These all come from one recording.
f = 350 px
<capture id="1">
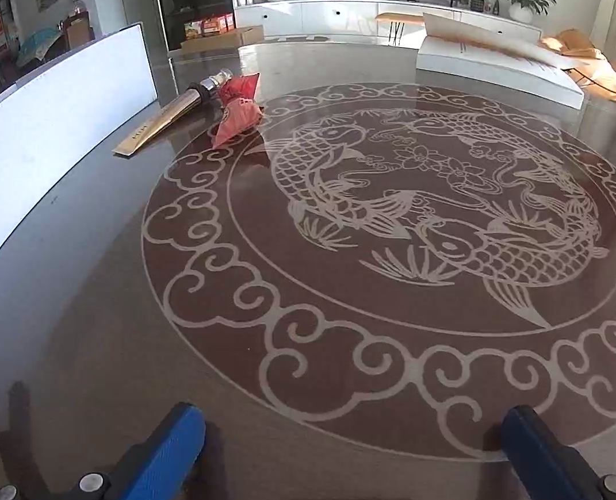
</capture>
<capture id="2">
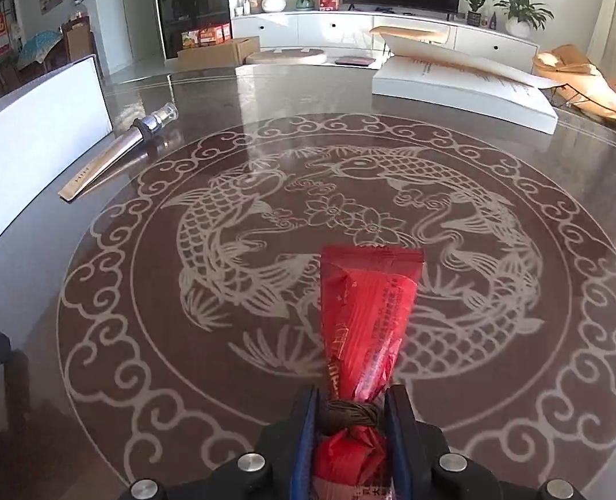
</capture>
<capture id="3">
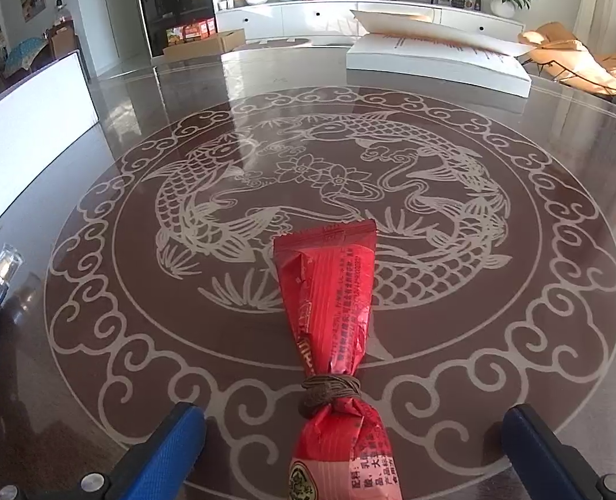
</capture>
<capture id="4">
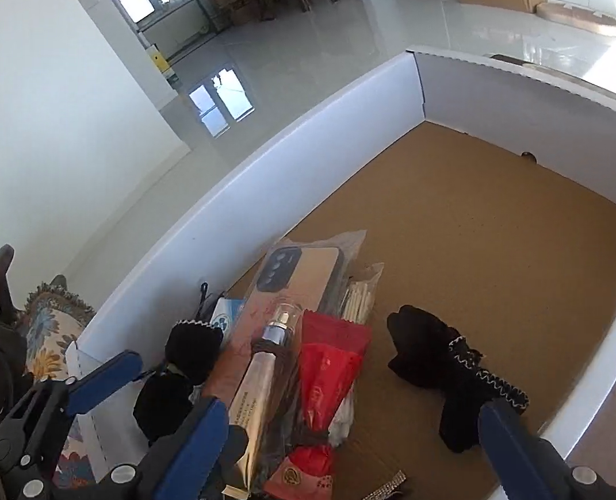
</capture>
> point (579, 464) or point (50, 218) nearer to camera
point (579, 464)
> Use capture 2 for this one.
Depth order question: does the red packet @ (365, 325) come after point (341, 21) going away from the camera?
No.
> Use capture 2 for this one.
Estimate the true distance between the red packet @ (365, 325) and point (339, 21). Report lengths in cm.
290.1
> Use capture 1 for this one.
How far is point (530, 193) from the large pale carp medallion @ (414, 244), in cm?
9.6
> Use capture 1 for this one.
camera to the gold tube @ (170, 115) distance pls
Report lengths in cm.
29.2
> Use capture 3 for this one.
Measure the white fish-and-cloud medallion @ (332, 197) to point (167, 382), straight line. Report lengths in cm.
12.6
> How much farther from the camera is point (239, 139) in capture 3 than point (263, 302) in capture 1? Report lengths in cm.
11.0
